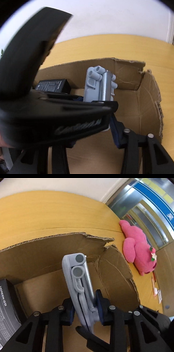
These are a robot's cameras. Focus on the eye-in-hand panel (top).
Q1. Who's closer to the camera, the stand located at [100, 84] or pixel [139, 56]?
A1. The stand located at [100, 84]

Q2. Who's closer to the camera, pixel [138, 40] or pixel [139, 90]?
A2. Pixel [139, 90]

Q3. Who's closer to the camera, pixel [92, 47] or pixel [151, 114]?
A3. Pixel [151, 114]

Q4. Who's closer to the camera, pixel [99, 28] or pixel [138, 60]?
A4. Pixel [138, 60]

